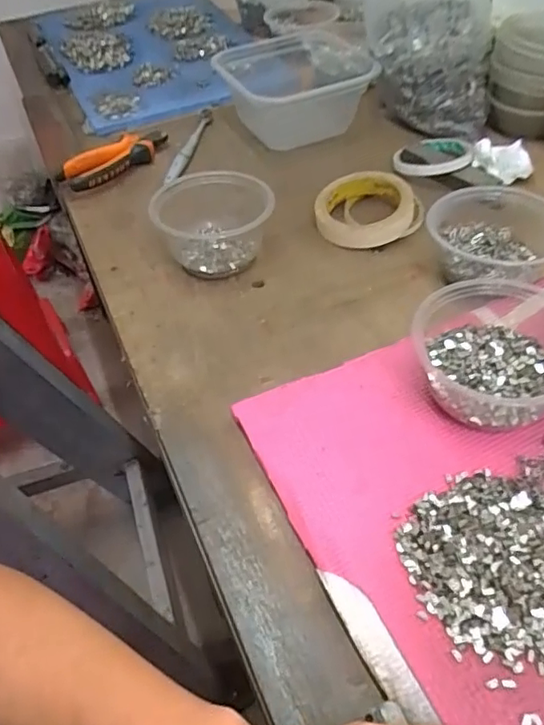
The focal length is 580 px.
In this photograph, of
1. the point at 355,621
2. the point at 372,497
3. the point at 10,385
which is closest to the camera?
the point at 355,621

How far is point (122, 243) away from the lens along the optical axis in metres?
0.610

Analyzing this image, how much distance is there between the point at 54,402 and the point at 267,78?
0.571m

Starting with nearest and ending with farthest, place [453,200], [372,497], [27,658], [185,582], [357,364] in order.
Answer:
[27,658] → [372,497] → [357,364] → [453,200] → [185,582]

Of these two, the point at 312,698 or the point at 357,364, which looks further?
the point at 357,364

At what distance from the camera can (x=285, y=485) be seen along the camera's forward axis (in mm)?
405

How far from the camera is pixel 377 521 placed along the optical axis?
381 millimetres

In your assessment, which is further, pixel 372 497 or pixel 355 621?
pixel 372 497

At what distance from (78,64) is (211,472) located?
75.8cm

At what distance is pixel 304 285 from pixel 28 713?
1.260 feet

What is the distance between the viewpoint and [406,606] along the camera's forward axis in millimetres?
346

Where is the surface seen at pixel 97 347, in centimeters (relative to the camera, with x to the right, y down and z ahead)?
(-46.1, -4.0, 153.6)

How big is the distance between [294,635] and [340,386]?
0.183 m

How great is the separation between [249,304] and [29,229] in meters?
1.237

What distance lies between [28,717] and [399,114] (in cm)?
70.2

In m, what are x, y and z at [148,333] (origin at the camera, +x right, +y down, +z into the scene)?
(-0.110, -0.026, 0.519)

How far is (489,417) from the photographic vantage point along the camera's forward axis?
1.326 ft

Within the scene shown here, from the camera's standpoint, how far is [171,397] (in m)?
0.474

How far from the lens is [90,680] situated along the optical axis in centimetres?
29.7

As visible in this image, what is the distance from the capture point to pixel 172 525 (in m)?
1.151

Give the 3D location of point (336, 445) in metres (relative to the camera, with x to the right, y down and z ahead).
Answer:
(0.046, 0.059, 0.420)

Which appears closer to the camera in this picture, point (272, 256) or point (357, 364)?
point (357, 364)

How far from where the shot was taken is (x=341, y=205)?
2.065ft
